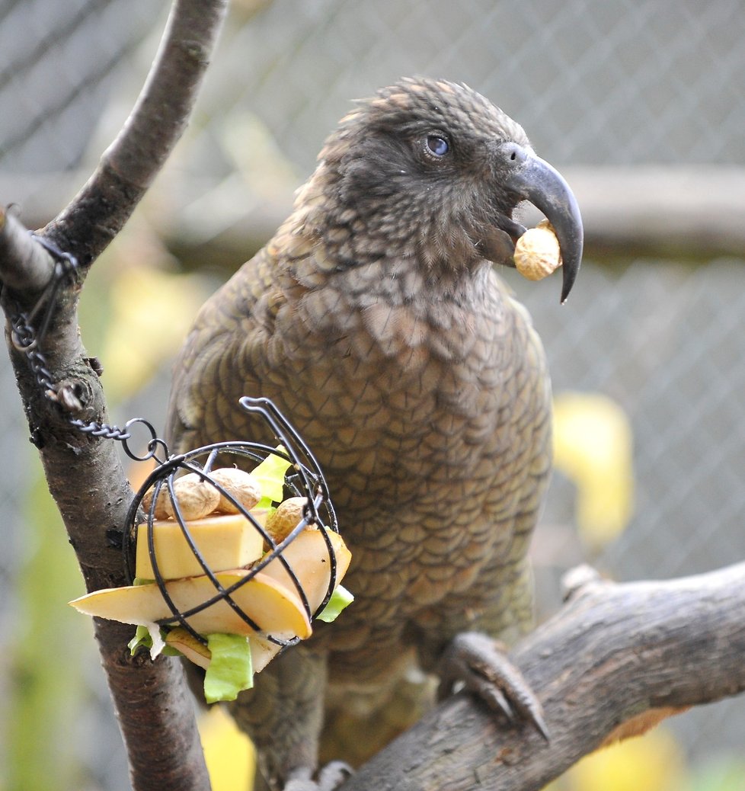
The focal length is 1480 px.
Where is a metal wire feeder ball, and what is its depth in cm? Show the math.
Location: (203, 467)
Edges: (129, 581), (314, 458)
Apparent size = sqrt((314 - 129)^2 + (581 - 458)^2) = 222 px
Real size ≈ 8.1 cm
Distance = focal length * real size / apparent size = 1480 * 8.1 / 222 = 54.0 cm
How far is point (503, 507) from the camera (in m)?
0.776
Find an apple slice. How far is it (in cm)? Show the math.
Location: (209, 619)
Edges: (71, 602), (305, 611)
Apparent size = sqrt((305 - 71)^2 + (611 - 602)^2) = 234 px
Real size ≈ 8.2 cm
Distance = focal length * real size / apparent size = 1480 * 8.2 / 234 = 51.9 cm
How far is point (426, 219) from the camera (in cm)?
68.6
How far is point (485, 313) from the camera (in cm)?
71.8
